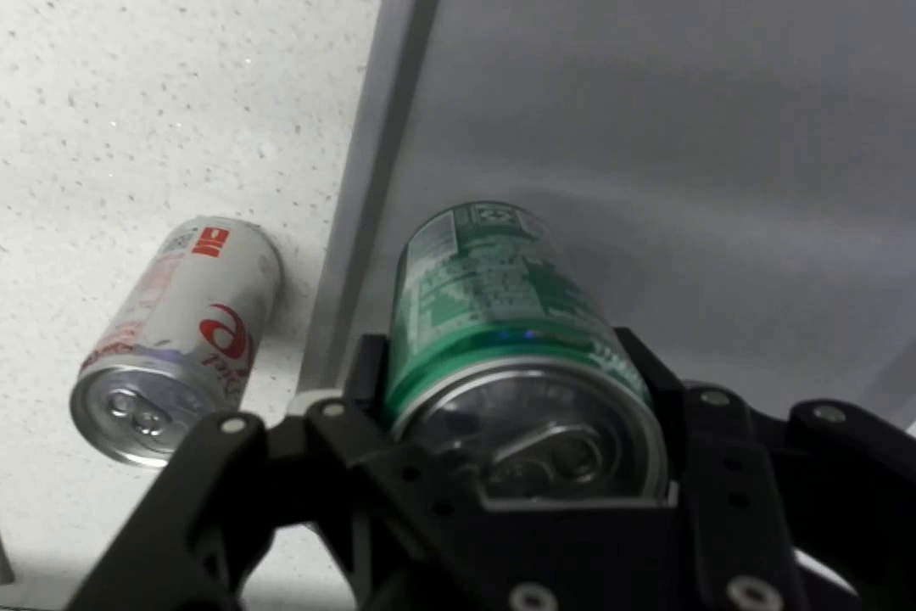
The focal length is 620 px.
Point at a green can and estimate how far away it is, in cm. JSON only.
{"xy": [518, 393], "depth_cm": 12.4}
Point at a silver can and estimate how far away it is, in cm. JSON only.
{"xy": [167, 366], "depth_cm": 20.3}
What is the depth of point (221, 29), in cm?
23.9
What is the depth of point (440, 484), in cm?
9.1
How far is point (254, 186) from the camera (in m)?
0.276
